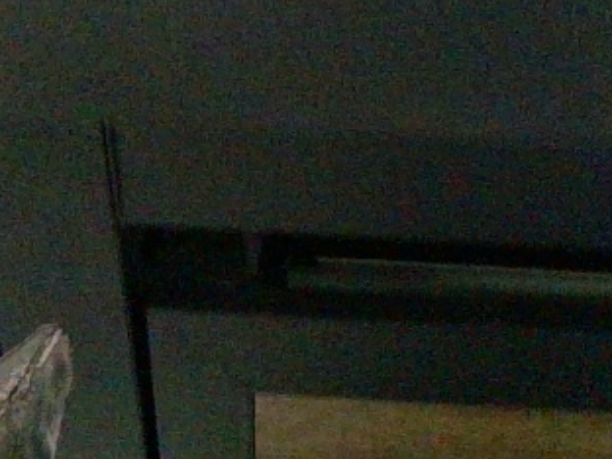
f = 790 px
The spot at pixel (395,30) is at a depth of 0.134 metres.
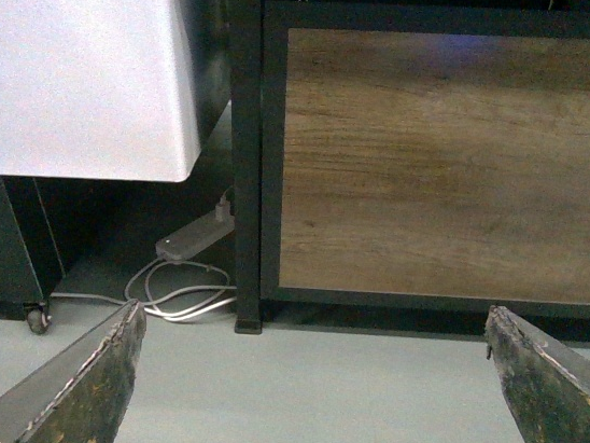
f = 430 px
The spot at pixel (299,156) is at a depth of 0.588 metres.
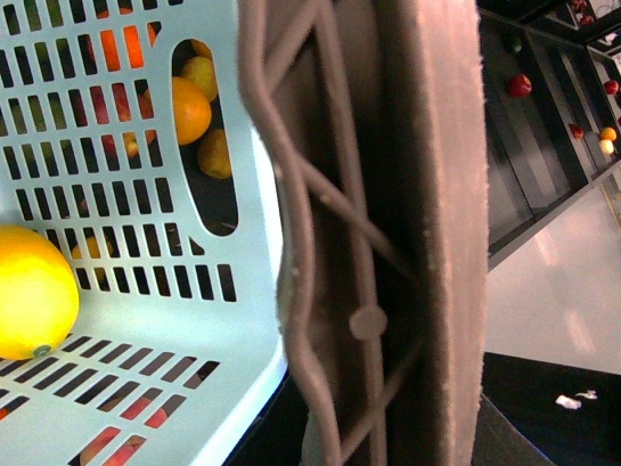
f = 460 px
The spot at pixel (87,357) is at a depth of 0.280 metres.
